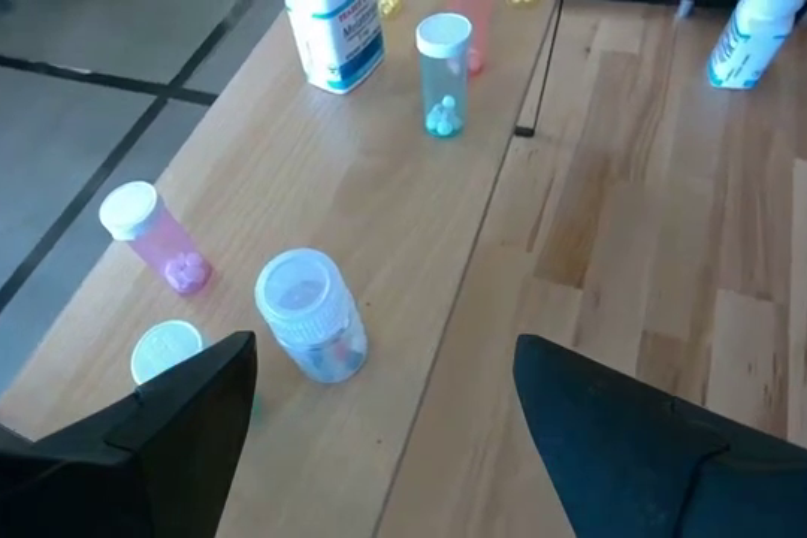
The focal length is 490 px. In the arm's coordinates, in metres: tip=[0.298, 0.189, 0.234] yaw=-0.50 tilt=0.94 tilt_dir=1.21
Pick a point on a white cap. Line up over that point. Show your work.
White cap: pixel (443, 35)
Where the gripper would land: (441, 508)
Error right in the image ≈ 0.028 m
Error up in the image ≈ 0.178 m
Image right, in the arm's axes = (cos(yaw), sin(yaw)) = (cos(-0.50), sin(-0.50)) = (0.878, -0.479)
Image up, in the arm's axes = (-sin(yaw), cos(yaw)) = (0.479, 0.878)
Move = error right × image right + error up × image up = 0.028 × (0.878, -0.479) + 0.178 × (0.479, 0.878) = (0.110, 0.143) m
Target = tip + move = (0.298, 0.189) + (0.110, 0.143) = (0.408, 0.332) m
Distance to move = √(0.110² + 0.143²) = 0.180 m
Lined up before moving (within 0.02 m)? 0.180 ≥ 0.02, so no
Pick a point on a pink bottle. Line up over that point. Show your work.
Pink bottle: pixel (136, 218)
Where the gripper would land: (441, 508)
Error right in the image ≈ -0.107 m
Error up in the image ≈ 0.084 m
Image right, in the arm's axes = (cos(yaw), sin(yaw)) = (cos(-0.50), sin(-0.50)) = (0.878, -0.479)
Image up, in the arm's axes = (-sin(yaw), cos(yaw)) = (0.479, 0.878)
Move = error right × image right + error up × image up = -0.107 × (0.878, -0.479) + 0.084 × (0.479, 0.878) = (-0.054, 0.125) m
Target = tip + move = (0.298, 0.189) + (-0.054, 0.125) = (0.244, 0.314) m
Distance to move = √((-0.054)² + 0.125²) = 0.136 m
Lined up before moving (within 0.02 m)? 0.136 ≥ 0.02, so no
